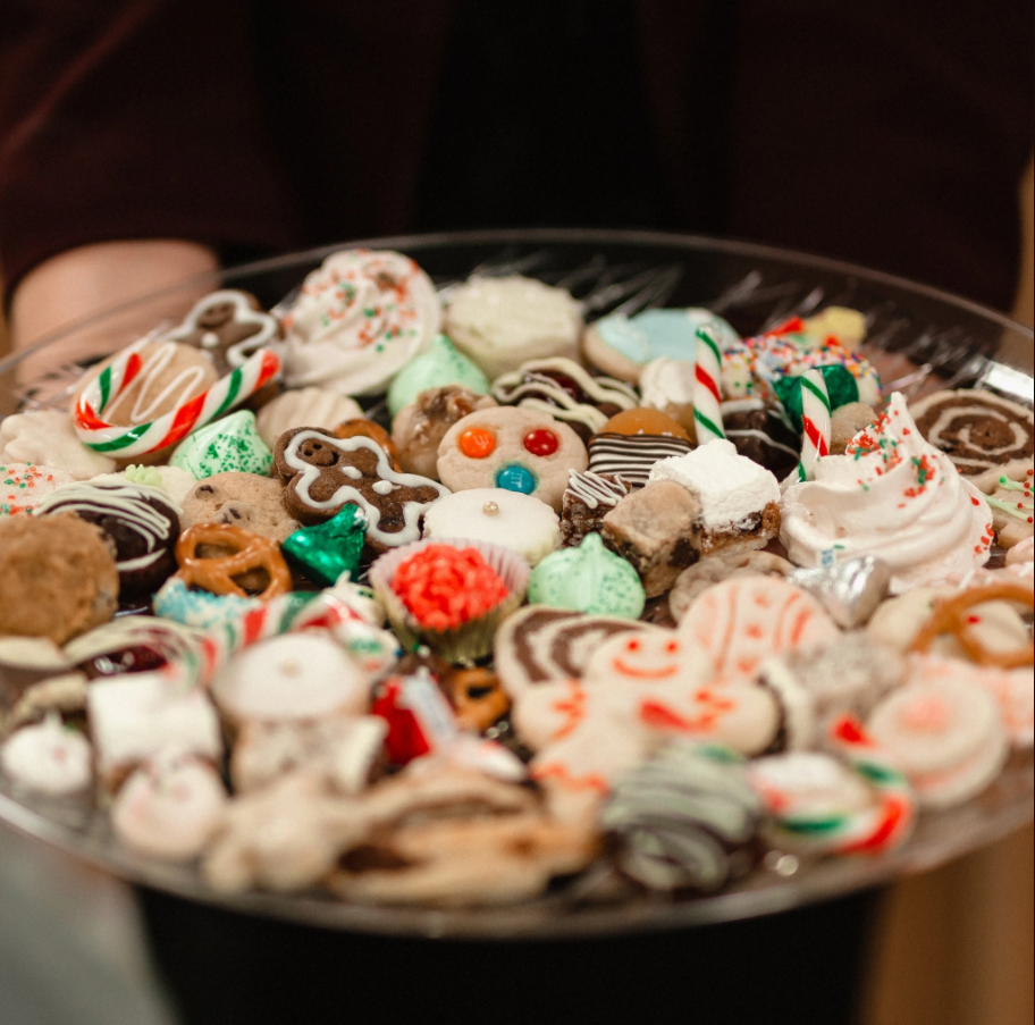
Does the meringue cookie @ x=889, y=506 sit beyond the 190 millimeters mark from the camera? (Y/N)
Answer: Y
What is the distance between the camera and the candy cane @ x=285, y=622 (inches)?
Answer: 16.8
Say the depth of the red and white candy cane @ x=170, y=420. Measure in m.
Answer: 0.503
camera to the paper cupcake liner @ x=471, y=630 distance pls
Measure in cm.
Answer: 44.0
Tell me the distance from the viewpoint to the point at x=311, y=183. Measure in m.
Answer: 0.674
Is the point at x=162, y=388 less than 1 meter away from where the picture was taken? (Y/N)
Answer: Y
